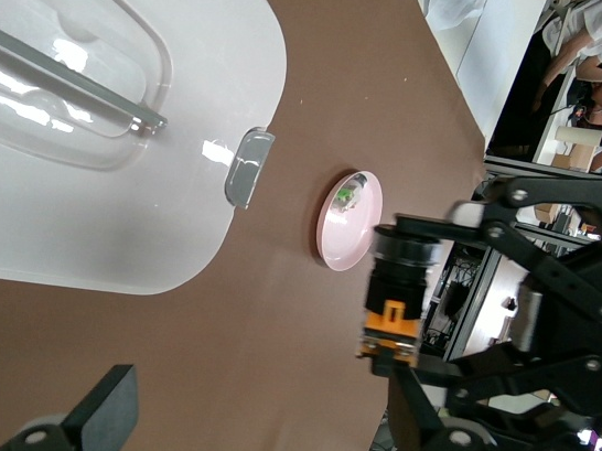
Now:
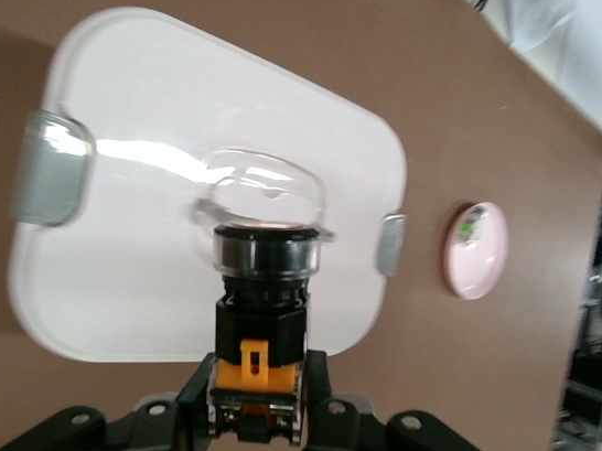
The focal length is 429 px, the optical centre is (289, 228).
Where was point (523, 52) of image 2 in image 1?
[434, 30]
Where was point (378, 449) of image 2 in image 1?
on the gripper
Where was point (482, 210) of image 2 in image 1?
[364, 178]
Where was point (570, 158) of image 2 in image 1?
[452, 153]
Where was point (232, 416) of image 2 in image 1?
moved
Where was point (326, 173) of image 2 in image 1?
[177, 41]
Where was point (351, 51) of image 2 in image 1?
out of view
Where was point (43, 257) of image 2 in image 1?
out of view
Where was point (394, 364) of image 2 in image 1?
[241, 326]
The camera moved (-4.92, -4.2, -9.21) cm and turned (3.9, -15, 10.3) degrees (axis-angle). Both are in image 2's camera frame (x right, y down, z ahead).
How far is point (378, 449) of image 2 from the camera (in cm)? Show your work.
In image 1: it moves with the camera, so can't triangulate
Depth by eye ≈ 10.7 cm
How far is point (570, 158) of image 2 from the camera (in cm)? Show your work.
In image 1: (452, 153)
Lens distortion: small
With the camera's turn undone = (452, 153) rotated by (-3.9, 15, -10.3) degrees = (578, 132)
Disparity in y = 132 - 158 = -26 px
Pixels from centre = 132 - 228 = -96 px
Depth = (focal length * move down - pixels from centre * move ahead) / disparity = (429 * (-4.2) - (-96) * (-9.21)) / (-26) = (-1801.8 - 884.16) / (-26) = -2685.96 / (-26) = 103.3 cm
